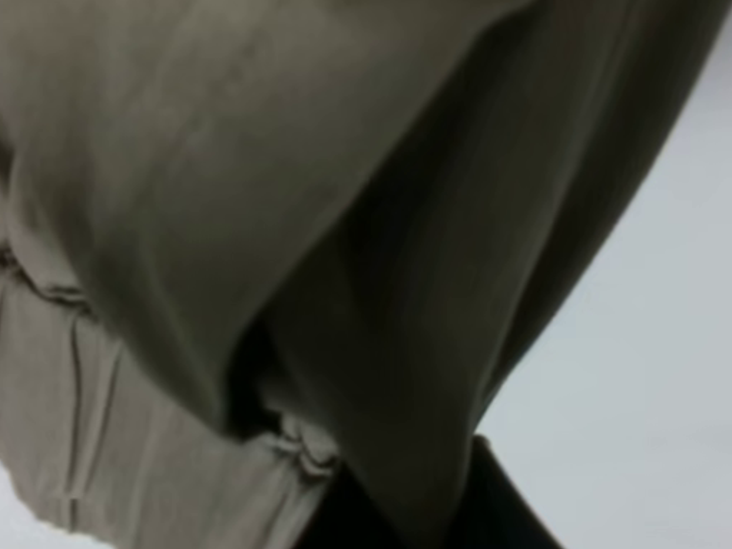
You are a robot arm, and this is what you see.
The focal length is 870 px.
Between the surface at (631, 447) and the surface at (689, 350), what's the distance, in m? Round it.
Roughly 0.03 m.
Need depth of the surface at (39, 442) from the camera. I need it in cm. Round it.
Somewhere near 23 cm.
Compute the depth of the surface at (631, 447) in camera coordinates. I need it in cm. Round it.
Somewhere near 23 cm.
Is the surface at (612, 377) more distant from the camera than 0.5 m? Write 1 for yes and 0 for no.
0
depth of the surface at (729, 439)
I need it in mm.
Its depth is about 229 mm.
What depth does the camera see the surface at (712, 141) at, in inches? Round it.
About 8 in from the camera.
